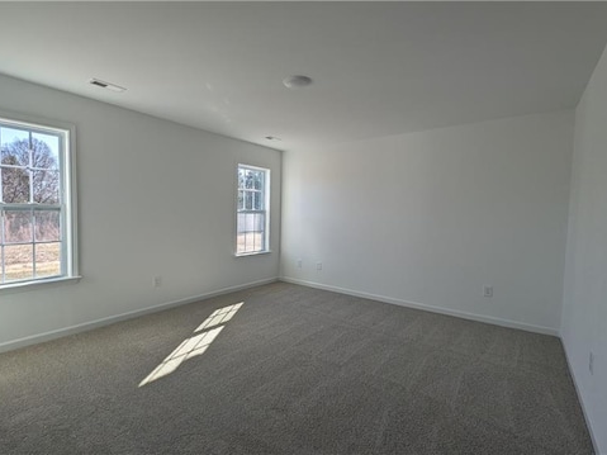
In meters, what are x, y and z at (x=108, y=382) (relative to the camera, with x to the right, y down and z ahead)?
(-1.44, 1.14, 2.35)

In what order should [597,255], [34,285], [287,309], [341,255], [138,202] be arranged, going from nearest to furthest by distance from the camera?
[597,255] < [34,285] < [138,202] < [287,309] < [341,255]

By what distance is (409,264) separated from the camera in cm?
470

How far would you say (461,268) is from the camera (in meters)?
4.36

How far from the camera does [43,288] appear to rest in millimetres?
2918

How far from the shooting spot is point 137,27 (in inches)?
75.8

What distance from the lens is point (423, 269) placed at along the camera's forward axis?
4.59 metres

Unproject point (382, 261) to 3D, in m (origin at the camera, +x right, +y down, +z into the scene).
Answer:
(1.09, 0.49, 4.92)

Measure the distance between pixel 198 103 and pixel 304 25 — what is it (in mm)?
1707

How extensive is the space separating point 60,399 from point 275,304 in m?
2.72

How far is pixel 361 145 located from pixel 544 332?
312 cm

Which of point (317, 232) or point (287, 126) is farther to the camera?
point (317, 232)

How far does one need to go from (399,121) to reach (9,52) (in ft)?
12.1

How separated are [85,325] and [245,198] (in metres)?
2.86

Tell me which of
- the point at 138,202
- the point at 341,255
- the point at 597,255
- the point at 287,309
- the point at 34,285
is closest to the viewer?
the point at 597,255

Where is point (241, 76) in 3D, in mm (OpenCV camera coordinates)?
(-513, -1218, 2677)

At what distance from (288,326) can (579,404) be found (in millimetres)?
2395

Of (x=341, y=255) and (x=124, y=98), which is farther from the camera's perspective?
(x=341, y=255)

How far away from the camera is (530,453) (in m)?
1.97

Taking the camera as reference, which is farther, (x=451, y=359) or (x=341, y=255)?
(x=341, y=255)

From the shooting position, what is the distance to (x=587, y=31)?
2.14 meters

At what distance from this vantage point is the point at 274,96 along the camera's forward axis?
10.3 feet

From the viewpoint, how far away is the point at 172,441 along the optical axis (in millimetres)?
1817
